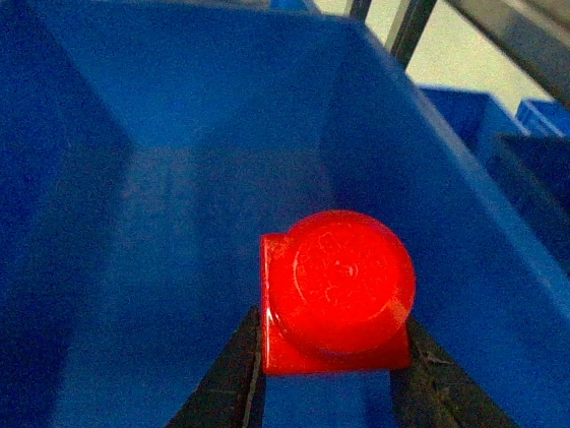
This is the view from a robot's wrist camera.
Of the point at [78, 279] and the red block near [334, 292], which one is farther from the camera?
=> Between the red block near [334, 292] and the point at [78, 279], the more distant from the lens is the point at [78, 279].
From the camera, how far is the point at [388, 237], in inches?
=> In this image, the depth of the point at [388, 237] is roughly 3.3 inches.
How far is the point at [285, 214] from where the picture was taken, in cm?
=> The point at [285, 214] appears at a camera distance of 45.0 centimetres.
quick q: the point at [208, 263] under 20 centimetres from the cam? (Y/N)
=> N
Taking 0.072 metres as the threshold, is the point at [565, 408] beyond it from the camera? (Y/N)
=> Y
